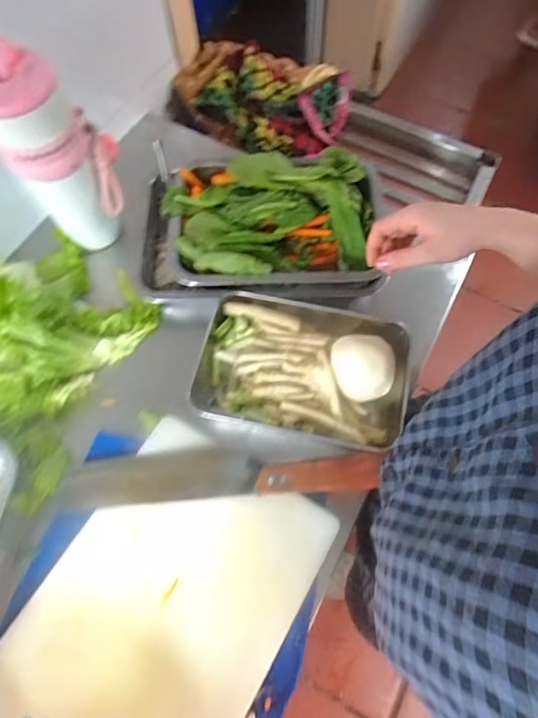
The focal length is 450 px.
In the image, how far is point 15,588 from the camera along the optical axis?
445mm

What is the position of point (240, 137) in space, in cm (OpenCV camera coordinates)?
(-4.4, -34.6, 68.8)

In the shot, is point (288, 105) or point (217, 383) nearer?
point (217, 383)

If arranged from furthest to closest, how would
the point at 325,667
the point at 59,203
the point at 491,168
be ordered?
the point at 325,667 > the point at 491,168 > the point at 59,203

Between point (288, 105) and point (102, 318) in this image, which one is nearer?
point (102, 318)

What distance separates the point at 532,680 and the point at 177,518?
0.339 m

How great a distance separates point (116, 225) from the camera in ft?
1.840

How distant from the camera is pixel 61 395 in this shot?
49.4 centimetres

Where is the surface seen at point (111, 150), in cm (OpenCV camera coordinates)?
(-17.7, -23.5, 50.6)

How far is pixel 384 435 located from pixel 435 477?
0.145m

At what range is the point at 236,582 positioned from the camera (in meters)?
0.433

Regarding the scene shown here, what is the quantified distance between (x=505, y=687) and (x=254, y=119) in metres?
0.726

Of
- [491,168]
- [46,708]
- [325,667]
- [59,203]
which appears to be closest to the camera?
[46,708]

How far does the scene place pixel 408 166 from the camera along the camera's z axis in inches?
29.06

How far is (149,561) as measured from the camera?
1.423 ft

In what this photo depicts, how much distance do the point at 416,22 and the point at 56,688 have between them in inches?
107.00

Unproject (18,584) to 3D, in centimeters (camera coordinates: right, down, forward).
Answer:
(-23.7, 21.3, 44.6)

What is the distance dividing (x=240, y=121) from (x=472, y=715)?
2.392 feet

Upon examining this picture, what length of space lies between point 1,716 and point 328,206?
58.7 centimetres

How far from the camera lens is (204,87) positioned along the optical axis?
0.672 metres

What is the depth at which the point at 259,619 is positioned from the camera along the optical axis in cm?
42.1

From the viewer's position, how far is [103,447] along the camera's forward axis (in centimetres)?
49.4

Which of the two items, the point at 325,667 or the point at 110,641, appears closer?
the point at 110,641
